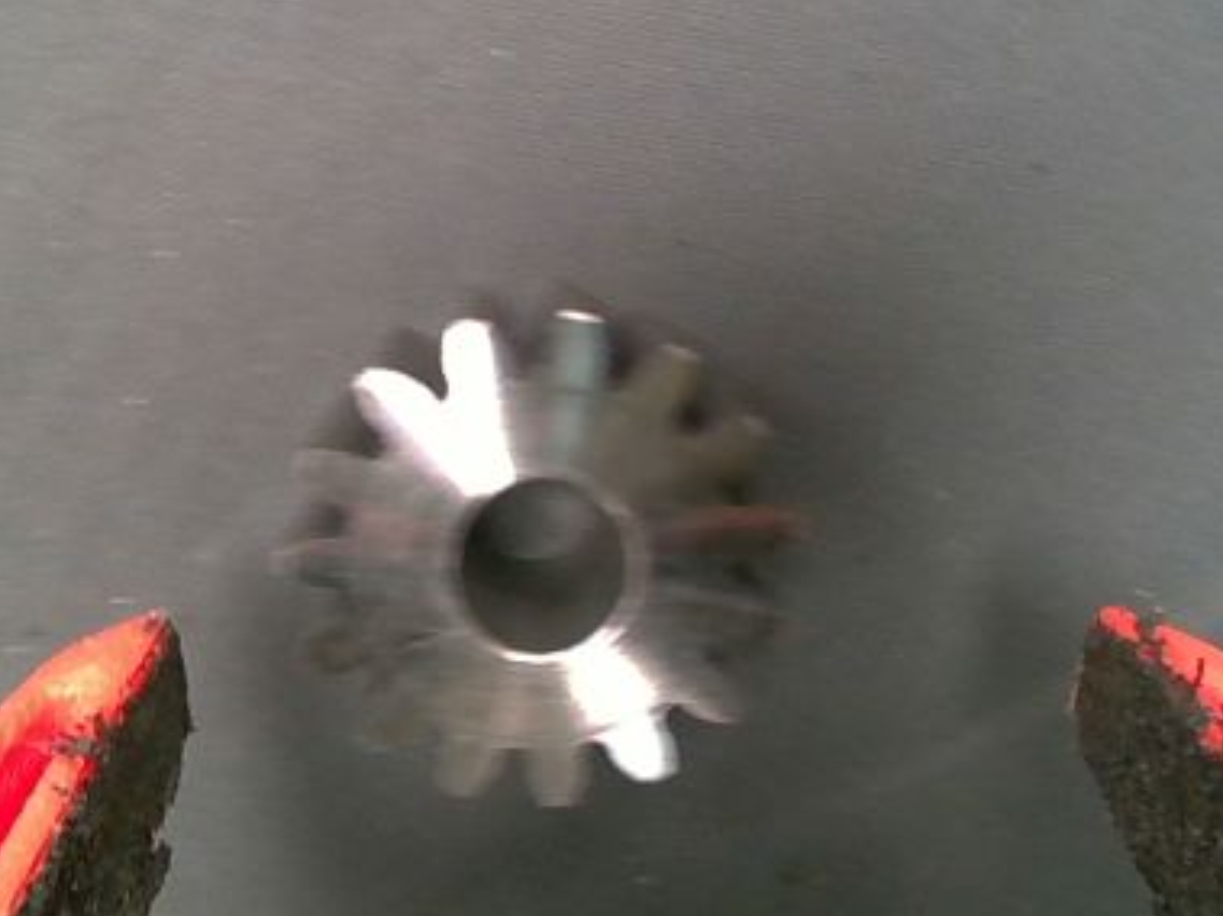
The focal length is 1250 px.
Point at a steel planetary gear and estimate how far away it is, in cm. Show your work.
Pixel: (540, 549)
Edge pixels: (467, 792), (594, 316)
Size in the image = √((594 − 467)² + (792 − 316)²) = 493 px
Physical size ≈ 4.4 cm
Distance from the camera = focal length × physical size ÷ size in the image = 1250 × 4.4 ÷ 493 = 11.2 cm
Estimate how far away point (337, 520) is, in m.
0.115
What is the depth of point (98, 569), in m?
0.123
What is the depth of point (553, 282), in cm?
12.0
